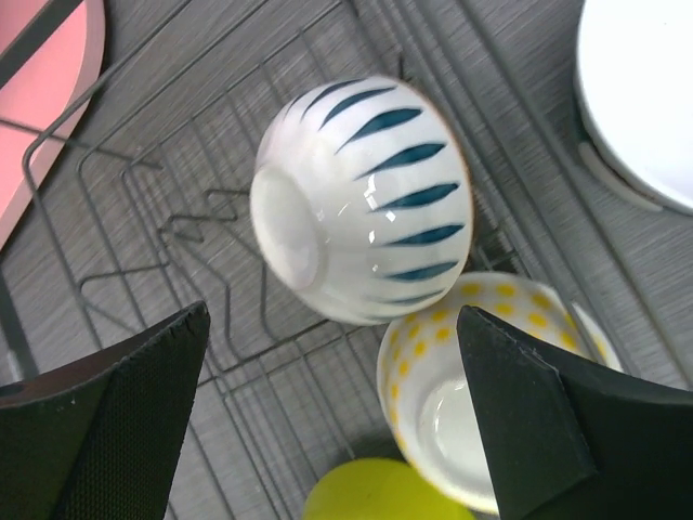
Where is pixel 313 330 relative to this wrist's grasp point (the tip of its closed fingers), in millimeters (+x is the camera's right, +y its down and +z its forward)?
(-19, 27, 130)

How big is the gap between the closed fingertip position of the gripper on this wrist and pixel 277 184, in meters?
0.057

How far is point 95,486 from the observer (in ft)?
0.264

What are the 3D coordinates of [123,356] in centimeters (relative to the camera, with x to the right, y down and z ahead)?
(-5.2, 2.2, 9.7)

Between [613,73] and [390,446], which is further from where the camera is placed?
[390,446]

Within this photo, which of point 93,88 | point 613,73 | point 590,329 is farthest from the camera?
point 93,88

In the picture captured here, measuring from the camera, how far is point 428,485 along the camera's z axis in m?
0.223

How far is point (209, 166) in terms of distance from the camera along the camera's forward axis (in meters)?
0.298

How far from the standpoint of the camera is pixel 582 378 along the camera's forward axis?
84 millimetres

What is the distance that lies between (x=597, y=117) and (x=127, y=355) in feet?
0.498

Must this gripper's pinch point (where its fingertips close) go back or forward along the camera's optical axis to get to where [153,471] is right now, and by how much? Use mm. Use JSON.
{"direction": "back", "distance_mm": 44}

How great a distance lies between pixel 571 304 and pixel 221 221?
0.221 metres

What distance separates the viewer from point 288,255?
178 millimetres

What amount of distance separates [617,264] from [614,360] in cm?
5.2

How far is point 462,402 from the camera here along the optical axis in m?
0.173

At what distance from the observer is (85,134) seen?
0.335 meters

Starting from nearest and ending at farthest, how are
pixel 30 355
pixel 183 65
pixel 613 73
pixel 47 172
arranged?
1. pixel 613 73
2. pixel 30 355
3. pixel 183 65
4. pixel 47 172

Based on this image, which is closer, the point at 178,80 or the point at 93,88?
the point at 93,88

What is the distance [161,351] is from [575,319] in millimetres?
169

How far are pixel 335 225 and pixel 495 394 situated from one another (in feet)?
0.249

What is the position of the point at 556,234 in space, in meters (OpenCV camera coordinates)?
(0.111, -0.015, 0.225)

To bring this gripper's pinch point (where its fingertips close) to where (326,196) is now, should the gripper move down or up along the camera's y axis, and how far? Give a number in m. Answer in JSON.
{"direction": "up", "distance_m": 0.042}

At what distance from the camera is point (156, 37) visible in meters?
0.305

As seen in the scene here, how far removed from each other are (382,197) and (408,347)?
0.081 m

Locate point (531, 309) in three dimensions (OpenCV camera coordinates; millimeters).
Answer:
(81, 21, 188)

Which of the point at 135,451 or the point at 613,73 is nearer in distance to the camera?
the point at 135,451

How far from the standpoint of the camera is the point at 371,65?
9.95 inches
